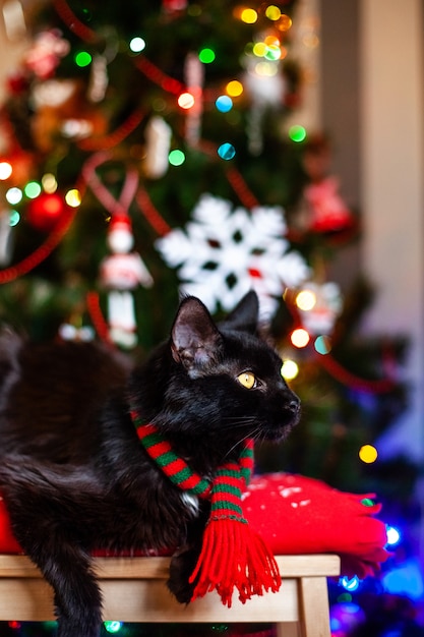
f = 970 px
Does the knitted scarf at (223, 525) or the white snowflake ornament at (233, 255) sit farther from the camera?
the white snowflake ornament

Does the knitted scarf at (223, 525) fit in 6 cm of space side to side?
yes

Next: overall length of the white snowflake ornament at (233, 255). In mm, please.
189 mm

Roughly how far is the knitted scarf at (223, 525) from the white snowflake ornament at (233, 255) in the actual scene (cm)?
53.1 cm

